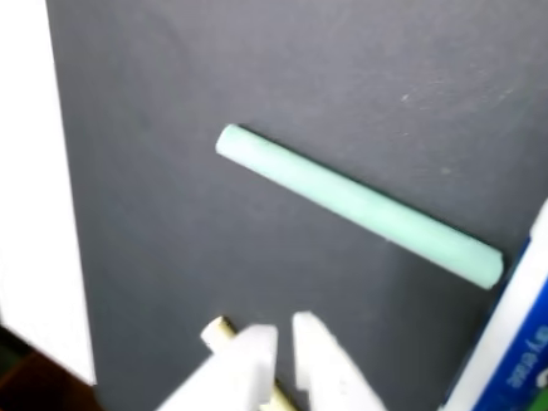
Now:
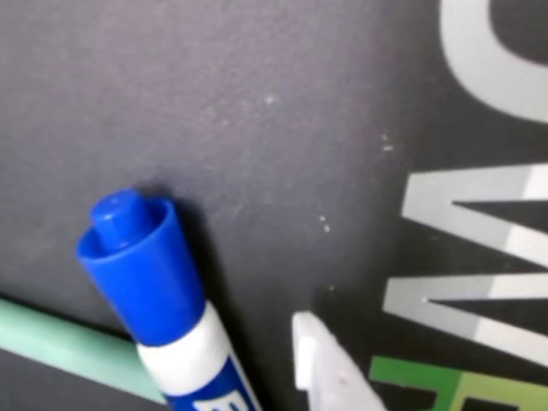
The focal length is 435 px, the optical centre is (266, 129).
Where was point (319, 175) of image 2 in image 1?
out of view
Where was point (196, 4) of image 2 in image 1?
out of view
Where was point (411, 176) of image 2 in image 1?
out of view
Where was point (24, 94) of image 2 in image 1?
out of view
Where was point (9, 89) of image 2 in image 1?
out of view
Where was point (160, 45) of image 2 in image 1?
out of view
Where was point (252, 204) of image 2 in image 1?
[524, 89]
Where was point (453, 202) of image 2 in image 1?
out of view
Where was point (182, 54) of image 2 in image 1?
out of view
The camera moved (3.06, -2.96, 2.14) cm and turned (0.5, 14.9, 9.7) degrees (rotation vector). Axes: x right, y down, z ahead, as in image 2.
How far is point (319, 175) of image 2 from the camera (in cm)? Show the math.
Match in image 1: out of view, so can't triangulate
Depth by eye ≈ 8.0 cm
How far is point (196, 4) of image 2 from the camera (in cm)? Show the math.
Match in image 1: out of view, so can't triangulate
Depth by eye ≈ 7.1 cm
